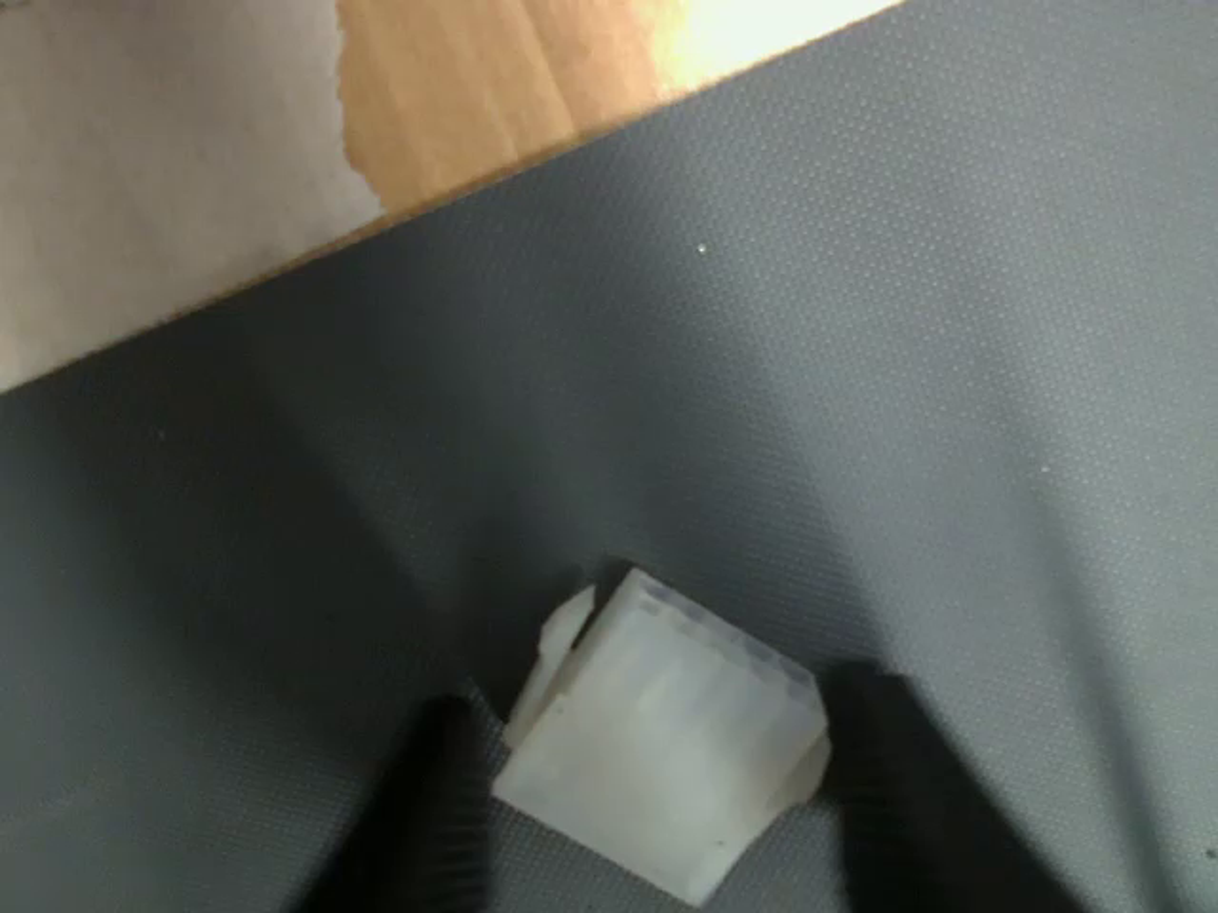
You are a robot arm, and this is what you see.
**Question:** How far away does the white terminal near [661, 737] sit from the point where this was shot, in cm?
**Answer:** 10.9 cm.

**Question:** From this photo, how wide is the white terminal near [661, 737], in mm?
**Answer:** 28 mm.

